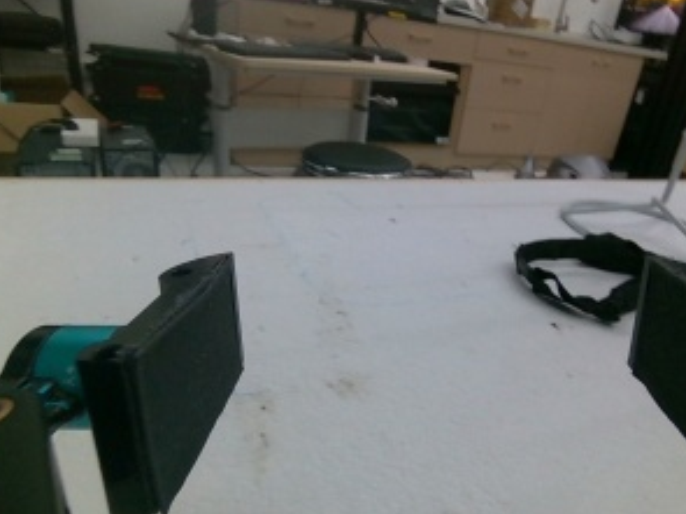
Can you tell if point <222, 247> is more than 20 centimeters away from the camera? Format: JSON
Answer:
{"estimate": true}
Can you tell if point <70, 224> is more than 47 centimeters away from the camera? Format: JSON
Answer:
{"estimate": false}
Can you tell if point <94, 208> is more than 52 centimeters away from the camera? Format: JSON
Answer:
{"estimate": false}
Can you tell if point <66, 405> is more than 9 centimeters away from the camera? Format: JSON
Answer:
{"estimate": false}
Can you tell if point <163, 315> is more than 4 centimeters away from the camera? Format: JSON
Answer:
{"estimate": true}
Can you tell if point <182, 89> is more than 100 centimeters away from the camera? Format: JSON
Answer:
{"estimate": true}
